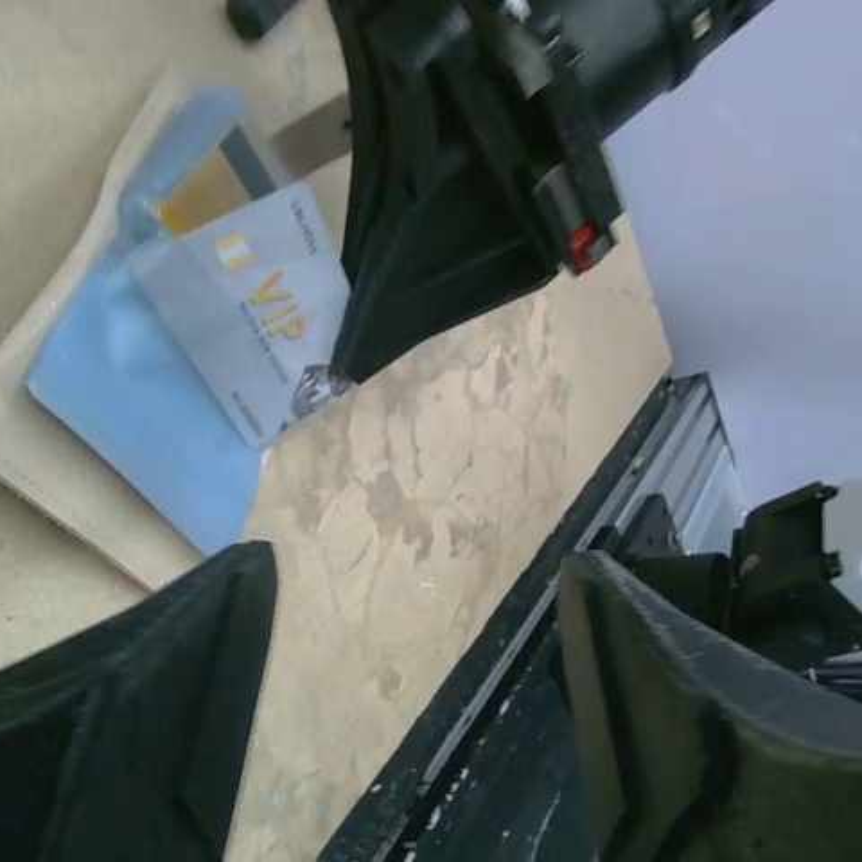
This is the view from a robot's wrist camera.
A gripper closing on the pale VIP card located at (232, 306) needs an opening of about 54mm.
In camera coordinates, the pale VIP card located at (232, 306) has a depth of 227mm.
